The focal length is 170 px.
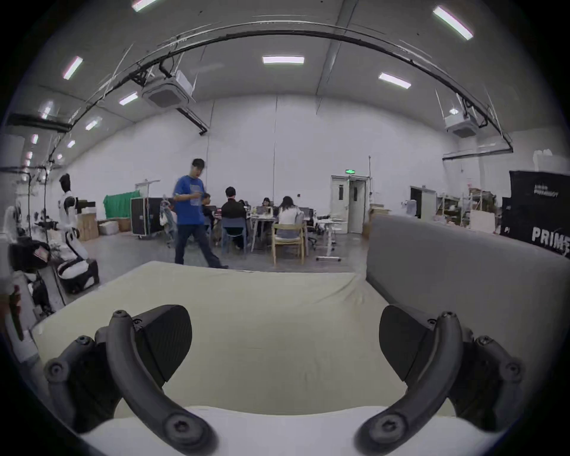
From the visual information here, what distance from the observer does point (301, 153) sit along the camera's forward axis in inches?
223.82

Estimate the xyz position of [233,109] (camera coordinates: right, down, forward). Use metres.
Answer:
(-2.029, -4.688, 5.396)

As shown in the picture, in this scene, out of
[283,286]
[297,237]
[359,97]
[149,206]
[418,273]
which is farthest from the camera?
[359,97]

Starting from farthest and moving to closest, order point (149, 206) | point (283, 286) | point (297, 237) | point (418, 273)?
point (149, 206) → point (297, 237) → point (283, 286) → point (418, 273)

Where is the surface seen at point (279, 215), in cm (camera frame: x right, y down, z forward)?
(-8.9, -23.0, 300.7)

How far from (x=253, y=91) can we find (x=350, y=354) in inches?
296.03

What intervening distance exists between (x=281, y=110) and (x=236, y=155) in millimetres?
2460

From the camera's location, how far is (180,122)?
5.412m

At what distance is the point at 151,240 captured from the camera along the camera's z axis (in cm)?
409.8

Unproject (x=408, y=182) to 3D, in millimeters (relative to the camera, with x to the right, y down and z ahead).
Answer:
(5310, -1961, 5811)

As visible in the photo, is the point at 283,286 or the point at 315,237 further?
the point at 315,237

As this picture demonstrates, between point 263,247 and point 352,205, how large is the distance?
4.199 metres

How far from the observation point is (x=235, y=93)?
5118mm

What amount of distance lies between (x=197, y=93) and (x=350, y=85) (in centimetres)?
575.5

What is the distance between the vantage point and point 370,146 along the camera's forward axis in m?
5.615

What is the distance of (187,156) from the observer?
5.666 m

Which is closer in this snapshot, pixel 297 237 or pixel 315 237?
pixel 297 237

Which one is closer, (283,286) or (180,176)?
(283,286)

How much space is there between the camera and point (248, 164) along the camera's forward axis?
5.736 metres

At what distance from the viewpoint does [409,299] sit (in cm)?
66.0

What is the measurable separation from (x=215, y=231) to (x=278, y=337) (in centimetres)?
353.4

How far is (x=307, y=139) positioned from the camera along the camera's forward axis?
560.8 centimetres

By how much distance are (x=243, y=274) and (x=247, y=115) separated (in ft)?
20.883
